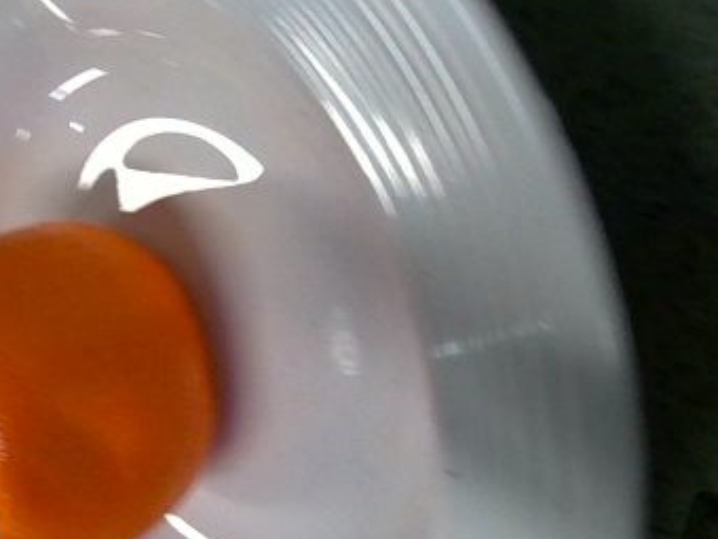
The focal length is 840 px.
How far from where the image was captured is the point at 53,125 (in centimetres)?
18.7

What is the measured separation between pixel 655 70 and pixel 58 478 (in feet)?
0.39

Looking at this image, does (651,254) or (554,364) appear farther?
(651,254)

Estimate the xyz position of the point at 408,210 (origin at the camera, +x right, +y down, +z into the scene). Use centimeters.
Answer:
(0.6, -0.7, 10.9)

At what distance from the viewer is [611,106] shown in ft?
0.41

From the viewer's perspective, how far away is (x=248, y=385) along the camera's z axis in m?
0.17

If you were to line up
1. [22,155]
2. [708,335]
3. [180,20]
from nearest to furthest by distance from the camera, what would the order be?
[708,335] < [180,20] < [22,155]

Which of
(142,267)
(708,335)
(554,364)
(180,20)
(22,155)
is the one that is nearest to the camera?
(554,364)

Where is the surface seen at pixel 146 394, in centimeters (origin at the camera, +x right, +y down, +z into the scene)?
(-4.1, 2.4, 15.7)

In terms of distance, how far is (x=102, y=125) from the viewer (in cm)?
18.0

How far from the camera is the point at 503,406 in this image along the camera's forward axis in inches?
4.20

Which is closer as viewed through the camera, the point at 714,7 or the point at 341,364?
the point at 714,7

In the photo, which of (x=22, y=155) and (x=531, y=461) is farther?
(x=22, y=155)

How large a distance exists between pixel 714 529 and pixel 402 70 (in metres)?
0.06

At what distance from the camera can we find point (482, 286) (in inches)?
4.09

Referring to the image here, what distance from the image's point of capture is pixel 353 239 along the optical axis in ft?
0.49

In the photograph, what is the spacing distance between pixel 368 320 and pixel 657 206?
0.05 meters

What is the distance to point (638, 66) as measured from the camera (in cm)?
12.0

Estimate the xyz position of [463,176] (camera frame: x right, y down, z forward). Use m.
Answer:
(0.012, -0.011, 0.101)

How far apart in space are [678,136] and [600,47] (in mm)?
16

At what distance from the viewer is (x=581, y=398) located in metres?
0.10

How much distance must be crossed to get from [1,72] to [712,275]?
146 mm

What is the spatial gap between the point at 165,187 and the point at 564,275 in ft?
0.34
